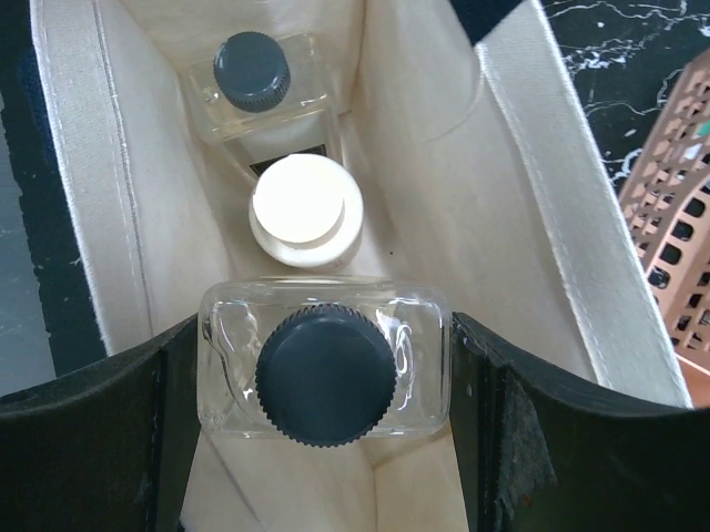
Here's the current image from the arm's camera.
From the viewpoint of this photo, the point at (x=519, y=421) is 8.2 centimeters away.
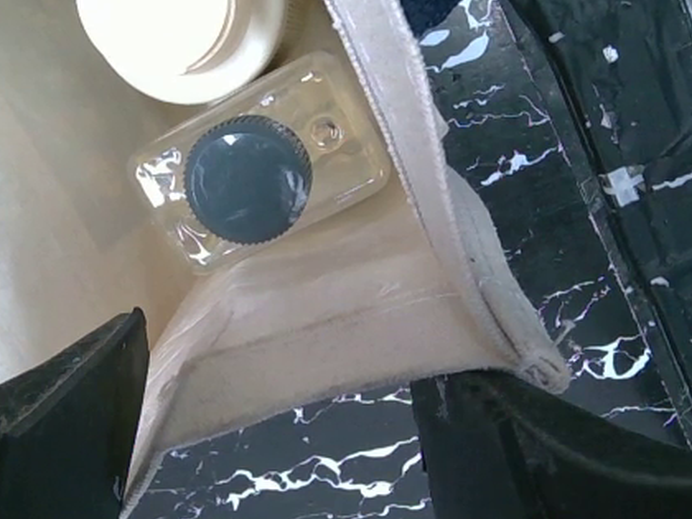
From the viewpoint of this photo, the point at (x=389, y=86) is 10.3 centimeters away.
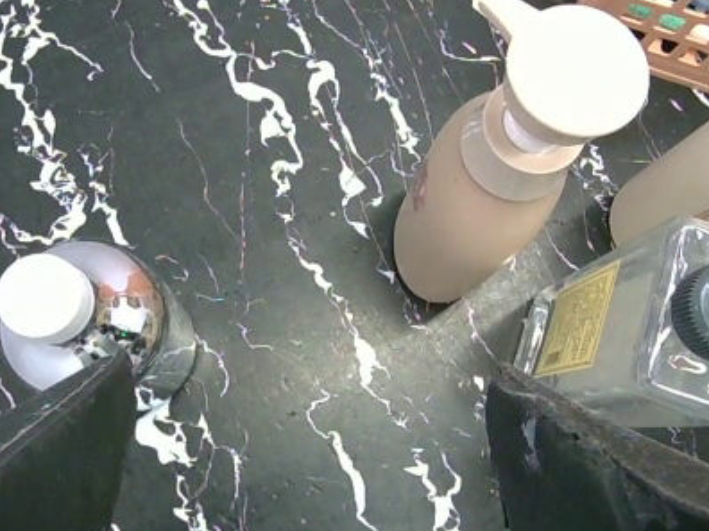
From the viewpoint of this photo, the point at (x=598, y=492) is 9.0 centimeters away.
